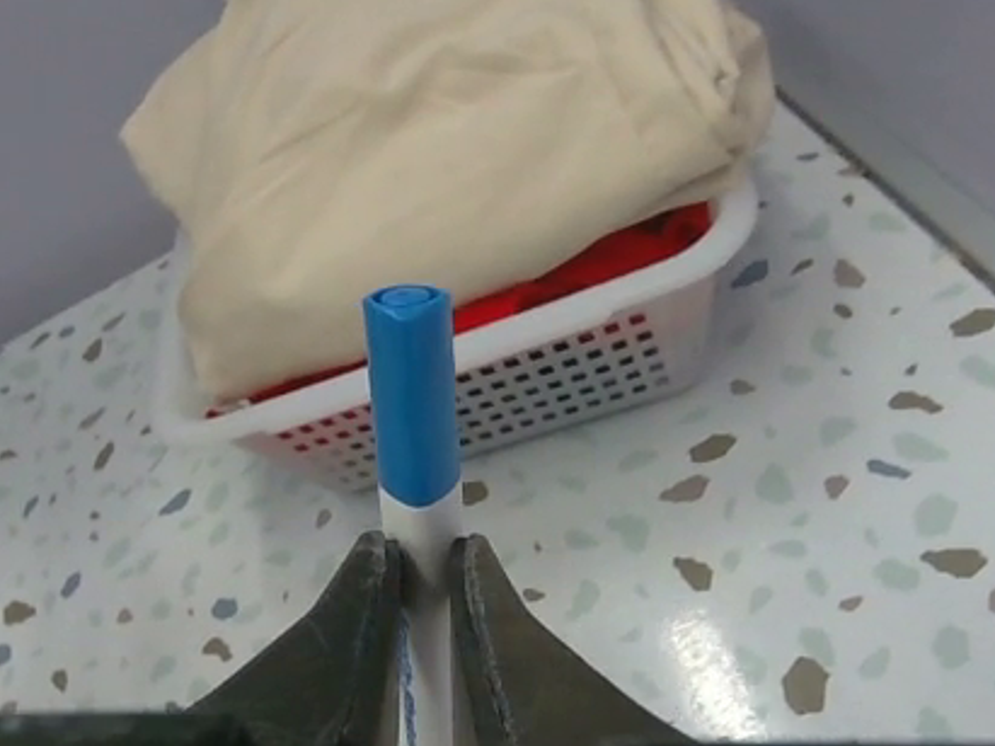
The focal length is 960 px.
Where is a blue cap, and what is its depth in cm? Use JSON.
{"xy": [407, 320], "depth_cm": 12.4}
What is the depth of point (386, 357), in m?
0.128
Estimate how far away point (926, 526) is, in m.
0.350
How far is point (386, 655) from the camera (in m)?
0.095
